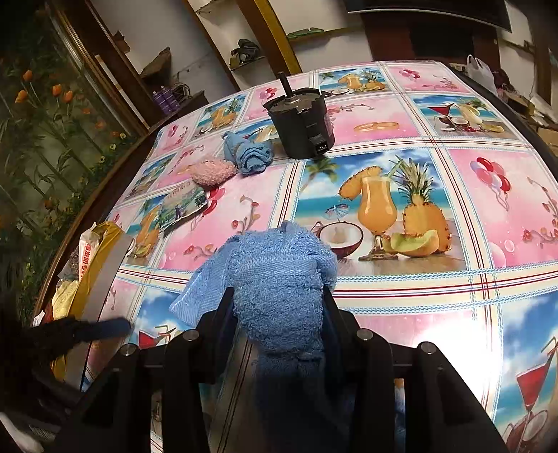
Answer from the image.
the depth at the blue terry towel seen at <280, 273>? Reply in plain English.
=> In camera coordinates, the blue terry towel seen at <280, 273> has a depth of 0.095 m.
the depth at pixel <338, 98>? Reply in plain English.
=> In camera coordinates, pixel <338, 98> has a depth of 0.303 m.
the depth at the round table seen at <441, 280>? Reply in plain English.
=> In camera coordinates, the round table seen at <441, 280> has a depth of 0.100 m.
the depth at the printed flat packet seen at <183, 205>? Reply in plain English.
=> In camera coordinates, the printed flat packet seen at <183, 205> has a depth of 0.239 m.
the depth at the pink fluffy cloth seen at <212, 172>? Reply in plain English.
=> In camera coordinates, the pink fluffy cloth seen at <212, 172> has a depth of 0.234 m.
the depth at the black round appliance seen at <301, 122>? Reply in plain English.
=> In camera coordinates, the black round appliance seen at <301, 122> has a depth of 0.188 m.
